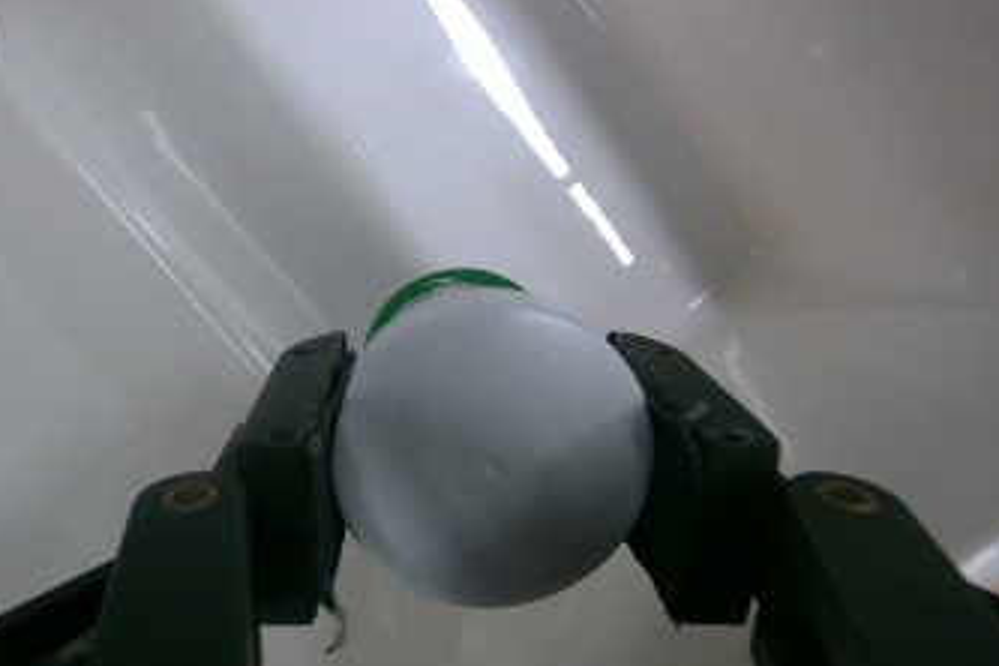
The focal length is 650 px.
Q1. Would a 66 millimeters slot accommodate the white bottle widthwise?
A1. yes

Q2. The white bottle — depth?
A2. I'd say 84 millimeters.

